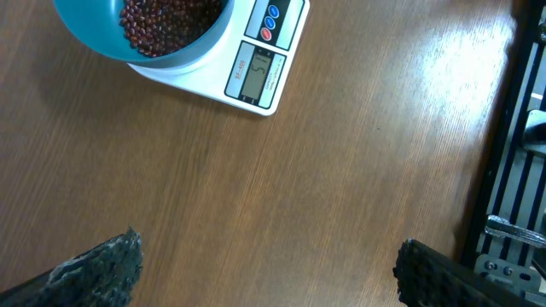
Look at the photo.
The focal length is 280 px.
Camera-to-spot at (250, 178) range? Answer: Approximately 33.1 centimetres.
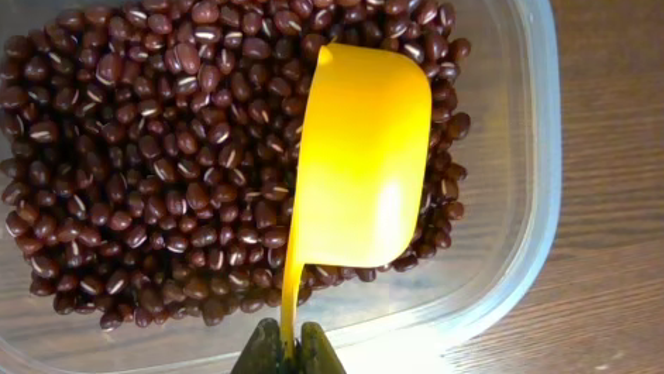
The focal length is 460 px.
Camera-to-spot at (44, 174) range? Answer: Approximately 11.9 centimetres.
